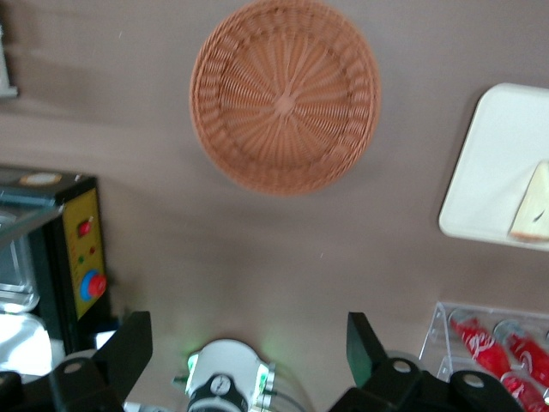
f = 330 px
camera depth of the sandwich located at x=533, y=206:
59.4 centimeters
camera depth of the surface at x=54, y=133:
60.9 centimeters
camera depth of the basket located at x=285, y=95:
54.9 centimeters
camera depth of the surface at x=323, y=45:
51.4 centimeters
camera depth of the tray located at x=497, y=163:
57.2 centimeters
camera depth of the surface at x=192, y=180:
62.4 centimeters
